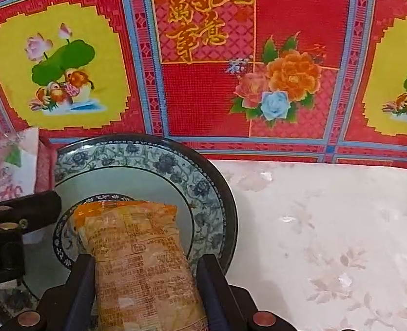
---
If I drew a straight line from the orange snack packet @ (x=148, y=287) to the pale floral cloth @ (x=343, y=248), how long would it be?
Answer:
135 millimeters
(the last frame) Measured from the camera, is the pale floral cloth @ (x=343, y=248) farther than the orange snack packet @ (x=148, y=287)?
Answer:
Yes
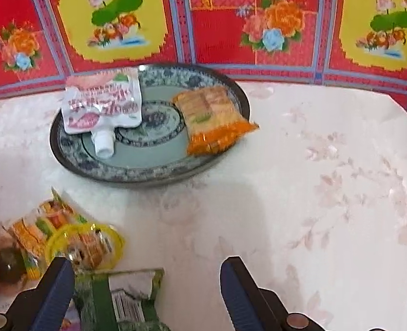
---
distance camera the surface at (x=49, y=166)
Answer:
236 millimeters
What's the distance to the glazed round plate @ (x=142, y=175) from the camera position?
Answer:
213 millimeters
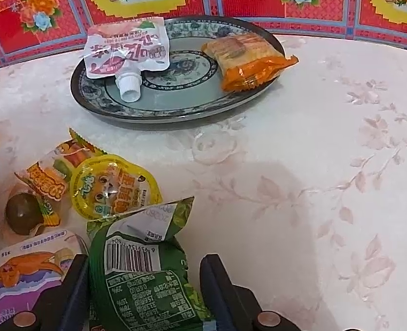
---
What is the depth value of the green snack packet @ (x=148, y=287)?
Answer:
97 millimeters
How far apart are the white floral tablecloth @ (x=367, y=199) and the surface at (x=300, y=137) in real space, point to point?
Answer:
57 millimeters
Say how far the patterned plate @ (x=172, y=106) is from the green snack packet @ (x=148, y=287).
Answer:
138 millimeters
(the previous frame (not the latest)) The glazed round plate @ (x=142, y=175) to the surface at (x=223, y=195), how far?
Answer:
59 millimeters
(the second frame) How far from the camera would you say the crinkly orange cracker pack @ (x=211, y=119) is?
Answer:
208 millimeters
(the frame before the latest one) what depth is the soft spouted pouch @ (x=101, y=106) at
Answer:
238 millimeters
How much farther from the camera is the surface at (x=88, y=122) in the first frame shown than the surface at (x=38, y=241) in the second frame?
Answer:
75 millimeters
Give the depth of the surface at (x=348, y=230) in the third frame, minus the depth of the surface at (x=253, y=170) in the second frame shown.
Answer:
-87 millimeters
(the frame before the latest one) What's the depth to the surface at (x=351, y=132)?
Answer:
246 millimeters
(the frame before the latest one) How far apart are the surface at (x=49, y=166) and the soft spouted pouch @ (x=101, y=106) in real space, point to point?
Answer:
70 millimeters
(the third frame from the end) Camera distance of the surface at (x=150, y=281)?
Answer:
103 millimeters
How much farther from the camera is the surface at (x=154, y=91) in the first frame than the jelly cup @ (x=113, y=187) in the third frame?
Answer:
70 millimeters
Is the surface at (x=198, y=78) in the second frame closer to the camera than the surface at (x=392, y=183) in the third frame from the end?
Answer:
No
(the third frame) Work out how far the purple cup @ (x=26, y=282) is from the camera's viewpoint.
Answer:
113 millimeters
